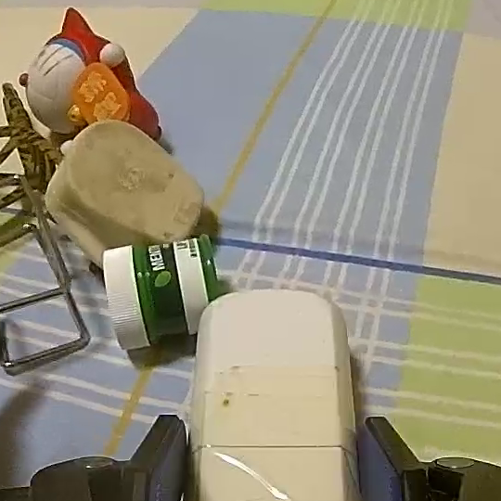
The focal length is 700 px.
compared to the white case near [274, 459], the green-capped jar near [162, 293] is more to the left in this shot.
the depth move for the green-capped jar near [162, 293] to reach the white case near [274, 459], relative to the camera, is closer
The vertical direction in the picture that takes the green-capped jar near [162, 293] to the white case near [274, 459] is down.
